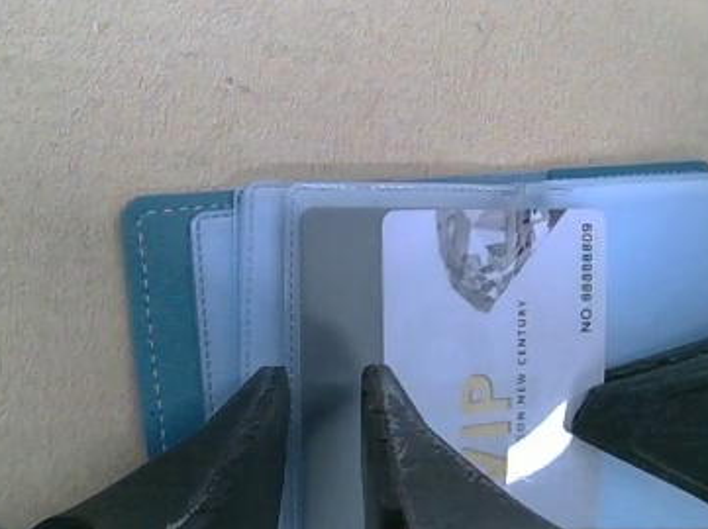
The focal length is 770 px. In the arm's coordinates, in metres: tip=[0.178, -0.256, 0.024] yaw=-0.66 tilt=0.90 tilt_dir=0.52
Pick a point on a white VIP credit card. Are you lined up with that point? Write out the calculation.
White VIP credit card: pixel (495, 292)
Spot straight below the gripper: (305, 376)
Error right in the picture ≈ 0.043 m
Error up in the picture ≈ 0.016 m
Picture right, in the arm's axes = (cos(yaw), sin(yaw)) = (cos(-0.66), sin(-0.66)) = (0.790, -0.613)
Picture up, in the arm's axes = (-sin(yaw), cos(yaw)) = (0.613, 0.790)
Move = error right × picture right + error up × picture up = 0.043 × (0.790, -0.613) + 0.016 × (0.613, 0.790) = (0.044, -0.014) m
Target = tip + move = (0.178, -0.256) + (0.044, -0.014) = (0.222, -0.270) m
Length of the move = √(0.044² + (-0.014)²) = 0.046 m
Lined up (within 0.02 m)? 0.046 ≥ 0.02, so no
